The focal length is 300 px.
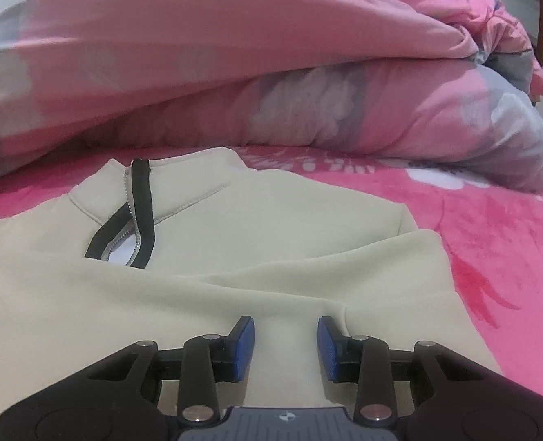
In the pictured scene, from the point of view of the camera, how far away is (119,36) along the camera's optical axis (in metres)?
0.227

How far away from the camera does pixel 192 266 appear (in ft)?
0.598

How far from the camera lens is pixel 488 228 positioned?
0.266 m

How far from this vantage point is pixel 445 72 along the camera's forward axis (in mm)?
344

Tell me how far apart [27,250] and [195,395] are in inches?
8.03

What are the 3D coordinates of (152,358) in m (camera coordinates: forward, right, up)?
(0.077, -0.035, -0.039)

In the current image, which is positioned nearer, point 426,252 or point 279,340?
point 279,340

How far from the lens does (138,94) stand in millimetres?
293

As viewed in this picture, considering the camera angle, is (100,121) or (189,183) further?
(100,121)

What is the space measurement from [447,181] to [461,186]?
2.1 cm

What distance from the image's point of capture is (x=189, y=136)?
1.245 ft

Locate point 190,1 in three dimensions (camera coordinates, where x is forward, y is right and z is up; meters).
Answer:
(0.213, -0.073, 0.195)

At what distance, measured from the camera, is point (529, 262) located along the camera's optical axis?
0.219 meters

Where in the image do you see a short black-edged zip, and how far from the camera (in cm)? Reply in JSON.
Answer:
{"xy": [135, 217], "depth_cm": 21.4}

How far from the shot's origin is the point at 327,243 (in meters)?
0.184

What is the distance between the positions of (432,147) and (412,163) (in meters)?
0.040

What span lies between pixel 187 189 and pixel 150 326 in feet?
0.405

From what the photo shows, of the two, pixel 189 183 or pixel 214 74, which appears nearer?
pixel 189 183
